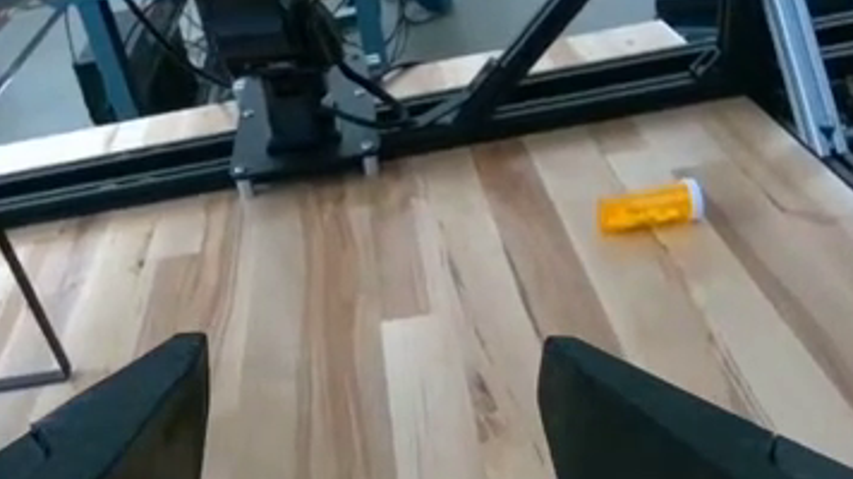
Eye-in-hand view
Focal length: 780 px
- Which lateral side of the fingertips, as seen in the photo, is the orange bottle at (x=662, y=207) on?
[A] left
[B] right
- B
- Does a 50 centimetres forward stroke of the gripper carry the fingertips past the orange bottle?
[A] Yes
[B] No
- A
